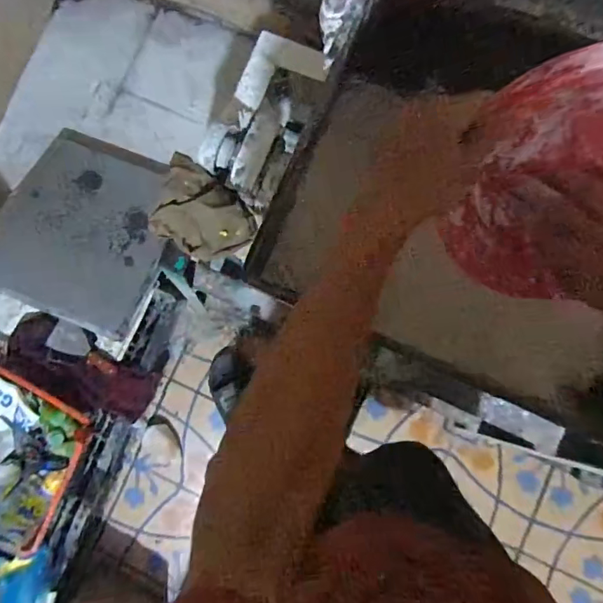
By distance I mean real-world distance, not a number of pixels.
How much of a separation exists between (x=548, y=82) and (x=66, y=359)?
1182 mm

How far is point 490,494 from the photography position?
1344 millimetres

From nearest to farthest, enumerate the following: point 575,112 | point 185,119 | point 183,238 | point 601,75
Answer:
point 601,75 < point 575,112 < point 183,238 < point 185,119

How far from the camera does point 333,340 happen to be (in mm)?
1300

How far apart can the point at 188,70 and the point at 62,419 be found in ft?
3.395

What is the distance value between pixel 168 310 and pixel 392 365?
614 millimetres

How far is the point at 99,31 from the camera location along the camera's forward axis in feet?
4.060

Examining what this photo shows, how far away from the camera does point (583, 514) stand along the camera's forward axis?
1.340 meters

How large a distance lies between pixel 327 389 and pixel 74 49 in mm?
1280

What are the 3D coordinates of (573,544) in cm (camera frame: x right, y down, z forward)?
(67.8, 60.0, 137.5)

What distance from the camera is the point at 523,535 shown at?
130.8cm

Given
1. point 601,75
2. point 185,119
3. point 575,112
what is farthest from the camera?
point 185,119

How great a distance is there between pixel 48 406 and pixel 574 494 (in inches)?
53.15

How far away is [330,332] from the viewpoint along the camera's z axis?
1.287m

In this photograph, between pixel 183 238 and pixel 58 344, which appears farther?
pixel 58 344

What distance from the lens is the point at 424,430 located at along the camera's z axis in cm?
133.4

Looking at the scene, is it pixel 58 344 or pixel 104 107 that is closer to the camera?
pixel 58 344

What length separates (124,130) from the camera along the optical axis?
49.46 inches

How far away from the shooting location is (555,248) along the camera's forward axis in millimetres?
426

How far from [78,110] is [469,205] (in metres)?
1.344

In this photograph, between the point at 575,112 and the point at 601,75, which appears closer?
the point at 601,75

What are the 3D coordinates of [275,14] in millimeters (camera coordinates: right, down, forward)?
(-68, -730, 1055)

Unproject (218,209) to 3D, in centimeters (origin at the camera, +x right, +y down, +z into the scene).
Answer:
(-13.2, -14.6, 67.7)
